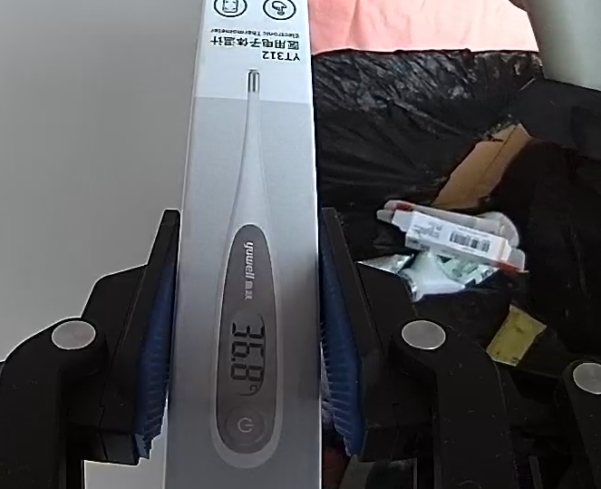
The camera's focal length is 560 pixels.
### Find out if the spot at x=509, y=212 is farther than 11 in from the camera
Yes.

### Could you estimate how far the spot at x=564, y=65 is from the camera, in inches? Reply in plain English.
The spot at x=564, y=65 sits about 6 in away.

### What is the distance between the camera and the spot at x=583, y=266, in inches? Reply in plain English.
The depth is 19 in.

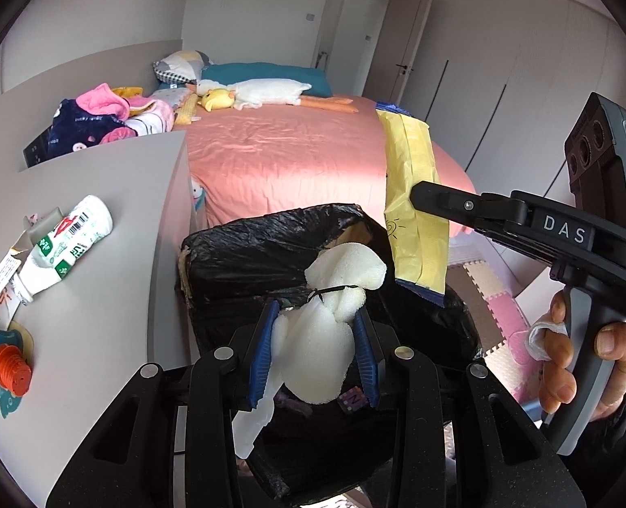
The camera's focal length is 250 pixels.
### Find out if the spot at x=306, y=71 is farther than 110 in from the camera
No.

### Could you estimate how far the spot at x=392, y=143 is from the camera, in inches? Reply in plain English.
The spot at x=392, y=143 sits about 6 in away.

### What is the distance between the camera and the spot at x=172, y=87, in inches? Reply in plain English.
The depth is 53 in.

